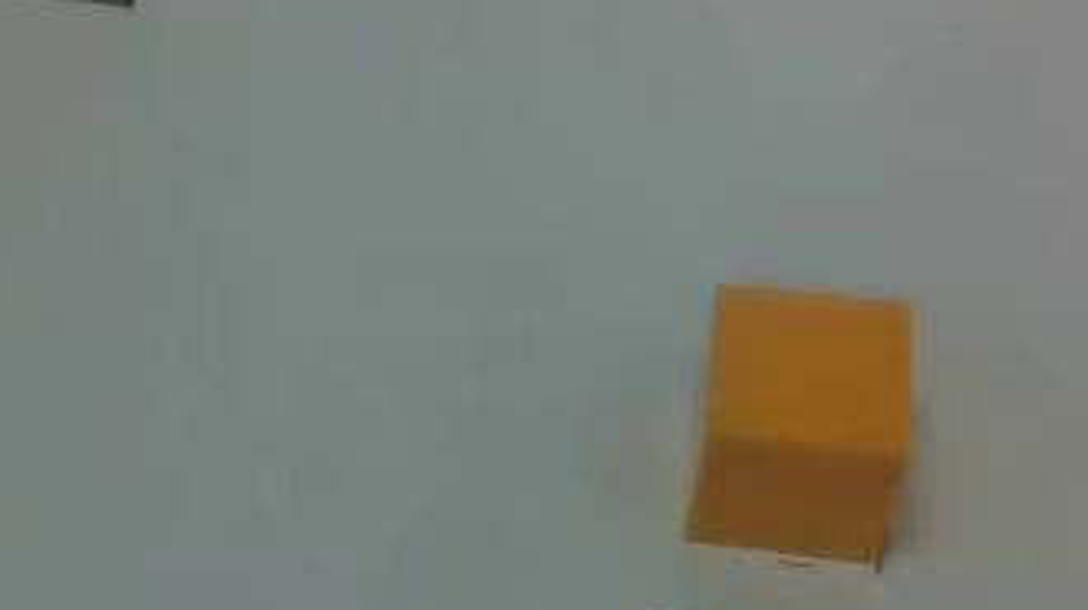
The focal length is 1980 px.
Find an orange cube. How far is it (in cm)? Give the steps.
Pixel: (806, 427)
Edge pixels: (791, 553), (822, 294)
Span in pixels = √((822 - 791)² + (553 - 294)²) = 261 px
Actual span ≈ 5.4 cm
Depth = focal length · actual span / span in pixels = 1980 · 5.4 / 261 = 41.0 cm
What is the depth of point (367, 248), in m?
0.472
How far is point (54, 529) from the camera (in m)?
0.426
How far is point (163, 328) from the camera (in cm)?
45.8
